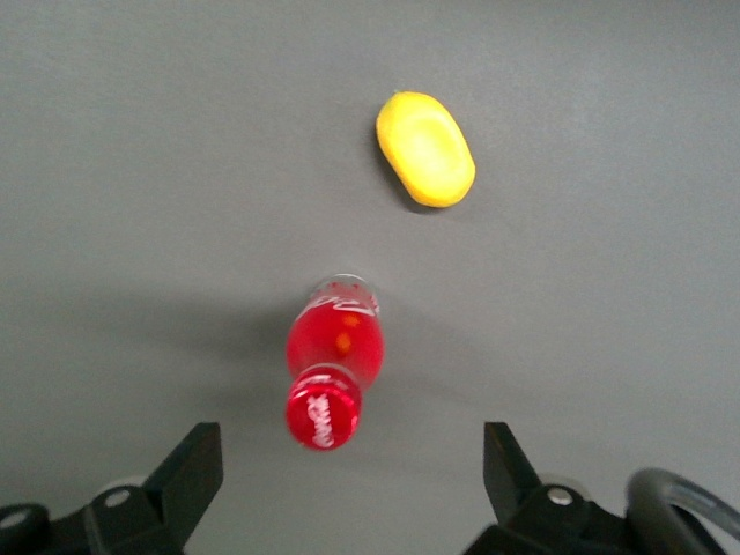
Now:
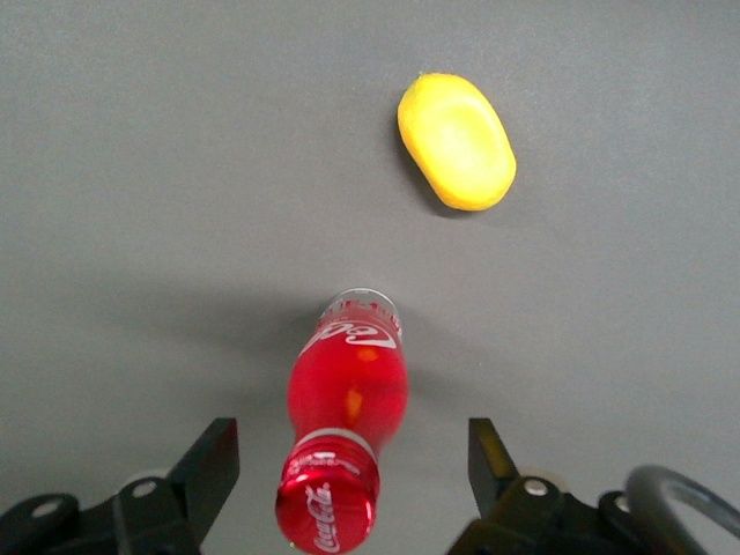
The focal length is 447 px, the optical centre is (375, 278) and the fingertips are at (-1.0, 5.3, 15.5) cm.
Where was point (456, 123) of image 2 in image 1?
[424, 133]
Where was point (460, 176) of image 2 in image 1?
[429, 178]
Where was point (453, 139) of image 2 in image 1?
[422, 147]
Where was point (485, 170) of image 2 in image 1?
[449, 173]
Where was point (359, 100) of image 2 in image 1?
[343, 111]
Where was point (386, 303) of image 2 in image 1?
[366, 286]
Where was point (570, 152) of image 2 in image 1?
[522, 158]
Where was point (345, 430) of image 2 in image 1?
[336, 364]
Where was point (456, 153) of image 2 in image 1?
[424, 158]
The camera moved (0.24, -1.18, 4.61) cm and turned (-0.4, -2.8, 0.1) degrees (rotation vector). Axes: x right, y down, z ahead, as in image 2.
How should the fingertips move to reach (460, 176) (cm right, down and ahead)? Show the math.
In image 1: (429, 178)
Lens distortion: small
With the camera's turn undone = (429, 178) rotated by (0.4, 2.8, -0.1) degrees = (451, 174)
Parallax in x = 451 - 460 = -9 px, too small to triangulate
Depth ~ 24.8 cm
Right of the camera = (x - centre x) * depth / focal length = (460 - 375) * 24.8 / 447 = 4.7 cm
Down from the camera = (y - centre y) * depth / focal length = (176 - 278) * 24.8 / 447 = -5.7 cm
Offset = (right, down, depth) - fingertips = (4.7, -5.7, 24.8) - (-1.0, 5.3, 15.5) = (5.7, -11.0, 9.3) cm
Between the fingers? no
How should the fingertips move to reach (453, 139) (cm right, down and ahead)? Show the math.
In image 1: (422, 147)
Lens distortion: small
With the camera's turn undone = (422, 147) rotated by (0.4, 2.8, -0.1) degrees = (444, 143)
Parallax in x = 444 - 453 = -9 px, too small to triangulate
Depth ~ 24.2 cm
Right of the camera = (x - centre x) * depth / focal length = (453 - 375) * 24.2 / 447 = 4.2 cm
Down from the camera = (y - centre y) * depth / focal length = (139 - 278) * 24.2 / 447 = -7.5 cm
Offset = (right, down, depth) - fingertips = (4.2, -7.5, 24.2) - (-1.0, 5.3, 15.5) = (5.2, -12.8, 8.7) cm
Between the fingers? no
